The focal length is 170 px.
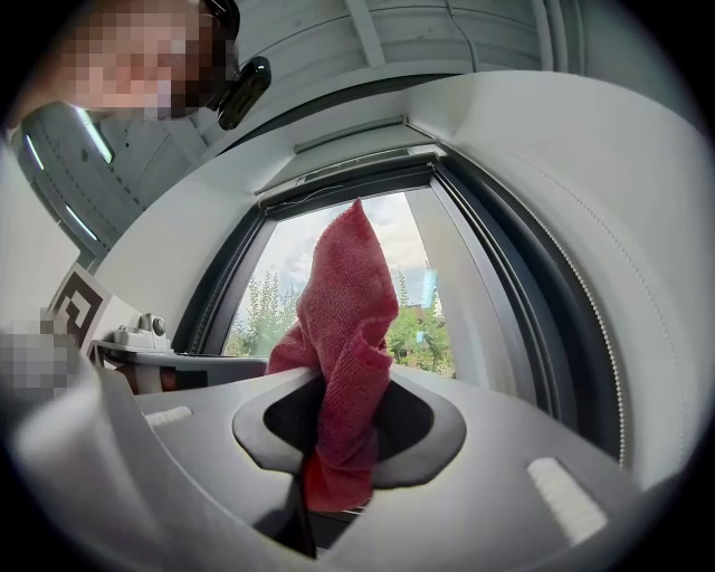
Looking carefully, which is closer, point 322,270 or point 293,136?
point 322,270

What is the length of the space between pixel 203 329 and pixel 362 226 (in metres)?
0.478

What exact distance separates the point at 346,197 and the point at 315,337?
60.6 centimetres

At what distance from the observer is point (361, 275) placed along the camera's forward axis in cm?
8.8

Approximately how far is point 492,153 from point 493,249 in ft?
0.719

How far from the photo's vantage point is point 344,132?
0.836 meters

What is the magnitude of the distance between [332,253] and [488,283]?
309mm

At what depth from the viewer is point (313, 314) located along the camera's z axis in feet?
0.295

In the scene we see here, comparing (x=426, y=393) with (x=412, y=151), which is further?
(x=412, y=151)

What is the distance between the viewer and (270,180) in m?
0.674

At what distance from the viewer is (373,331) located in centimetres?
7.0

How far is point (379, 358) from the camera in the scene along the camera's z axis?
68 millimetres

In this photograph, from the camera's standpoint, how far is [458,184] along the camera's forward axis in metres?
0.347

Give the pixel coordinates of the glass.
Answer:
[419,303]

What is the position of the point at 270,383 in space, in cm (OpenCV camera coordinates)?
(-4.1, 4.7, 6.8)

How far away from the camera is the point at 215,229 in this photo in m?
0.426

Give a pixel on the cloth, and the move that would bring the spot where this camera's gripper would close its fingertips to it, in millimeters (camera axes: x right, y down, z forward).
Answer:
(348, 325), offset (2, -32, -24)

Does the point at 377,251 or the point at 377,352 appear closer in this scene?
the point at 377,352

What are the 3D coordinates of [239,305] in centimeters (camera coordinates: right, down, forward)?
(-36.3, 6.7, 45.7)
